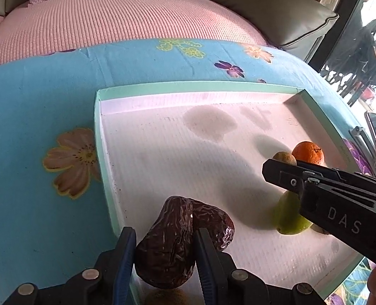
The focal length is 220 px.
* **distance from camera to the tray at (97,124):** 6.2in
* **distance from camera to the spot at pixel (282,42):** 20.3in
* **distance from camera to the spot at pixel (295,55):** 23.2in
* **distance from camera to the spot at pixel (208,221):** 5.1in
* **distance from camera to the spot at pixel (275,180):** 6.3in
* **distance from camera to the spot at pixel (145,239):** 4.1in
